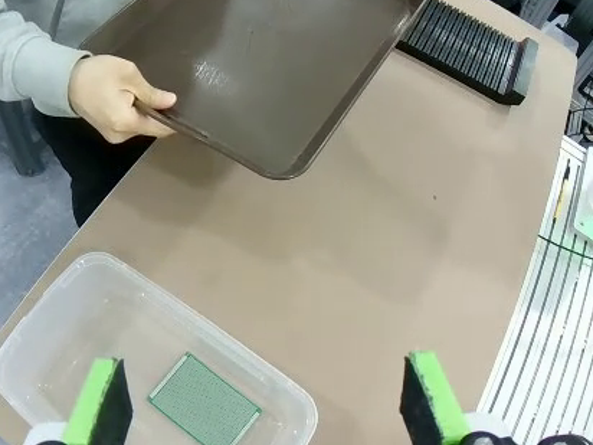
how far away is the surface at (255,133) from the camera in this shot 21.3 inches
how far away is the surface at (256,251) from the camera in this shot 27.7 inches
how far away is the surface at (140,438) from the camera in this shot 22.5 inches
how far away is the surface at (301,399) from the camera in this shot 20.8 inches
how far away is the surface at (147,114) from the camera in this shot 20.6 inches
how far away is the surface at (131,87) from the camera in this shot 19.3 inches
